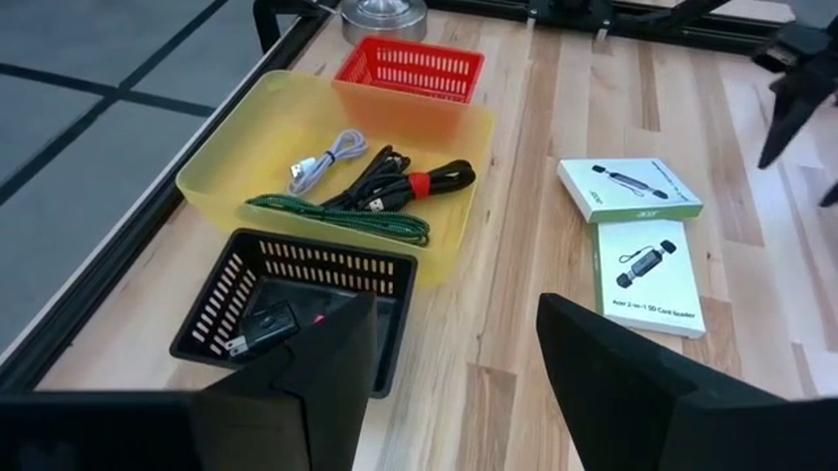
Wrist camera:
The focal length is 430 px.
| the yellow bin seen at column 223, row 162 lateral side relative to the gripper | left |
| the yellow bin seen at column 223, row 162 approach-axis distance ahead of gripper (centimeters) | 31.6 |
